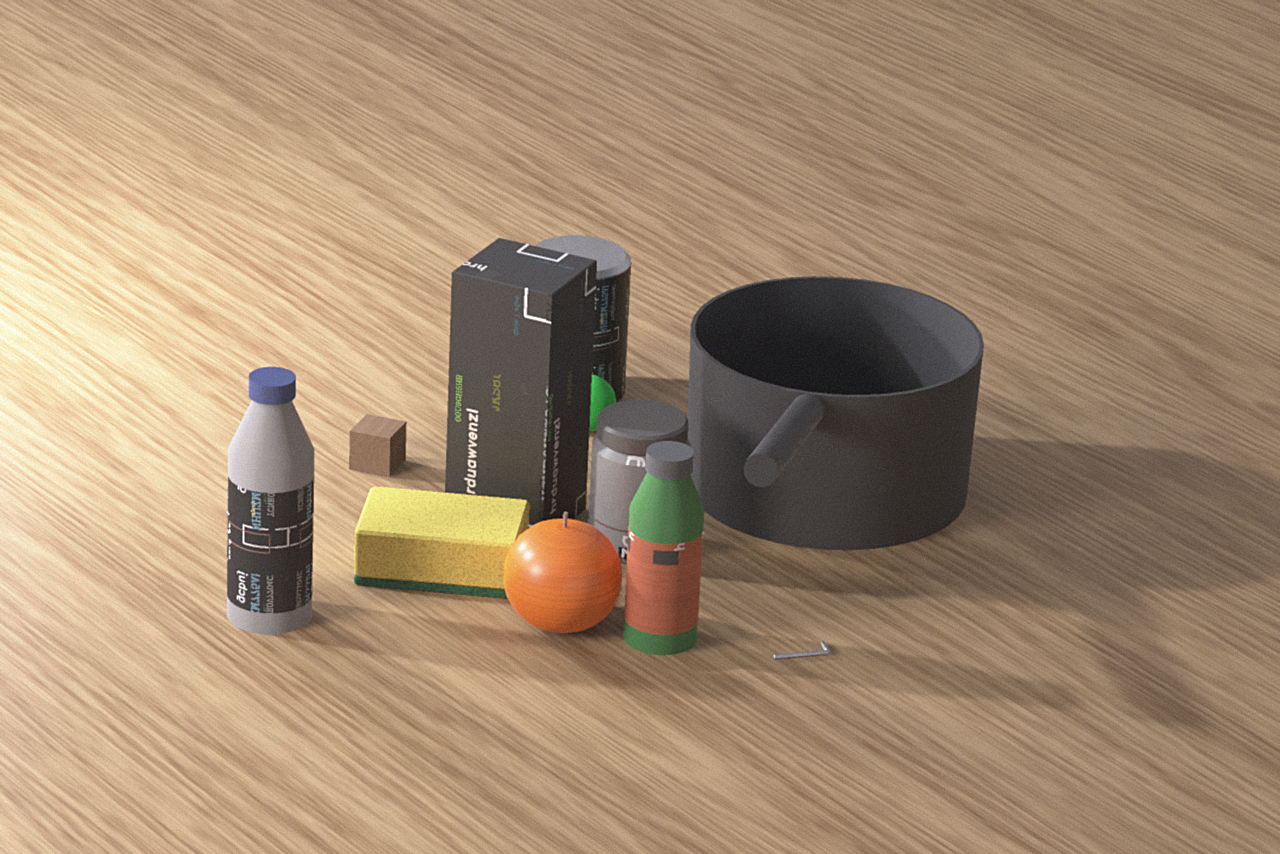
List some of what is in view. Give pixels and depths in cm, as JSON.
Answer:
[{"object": "box", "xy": [521, 377], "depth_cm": 304.2}, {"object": "hex key", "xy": [805, 654], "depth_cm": 296.2}]

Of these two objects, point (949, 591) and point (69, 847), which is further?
point (949, 591)

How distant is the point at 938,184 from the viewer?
145.74 inches

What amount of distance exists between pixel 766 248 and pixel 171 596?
73.8 cm

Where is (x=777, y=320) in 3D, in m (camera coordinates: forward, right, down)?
(3.234, 0.096, -0.075)

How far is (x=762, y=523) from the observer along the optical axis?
10.198 feet

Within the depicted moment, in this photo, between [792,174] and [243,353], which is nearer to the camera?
[243,353]

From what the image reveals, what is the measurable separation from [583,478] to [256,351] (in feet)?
1.121

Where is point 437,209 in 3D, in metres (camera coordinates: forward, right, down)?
(3.608, -0.158, -0.170)

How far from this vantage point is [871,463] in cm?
307.7

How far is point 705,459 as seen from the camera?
313.1 cm

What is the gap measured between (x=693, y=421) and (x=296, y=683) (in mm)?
386

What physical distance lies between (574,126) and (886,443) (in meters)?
0.783

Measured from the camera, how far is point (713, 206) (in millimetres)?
3639

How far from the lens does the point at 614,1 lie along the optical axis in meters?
4.053

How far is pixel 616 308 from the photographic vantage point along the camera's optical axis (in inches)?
128.08

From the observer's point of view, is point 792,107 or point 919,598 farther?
point 792,107

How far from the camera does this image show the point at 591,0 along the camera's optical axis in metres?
4.053
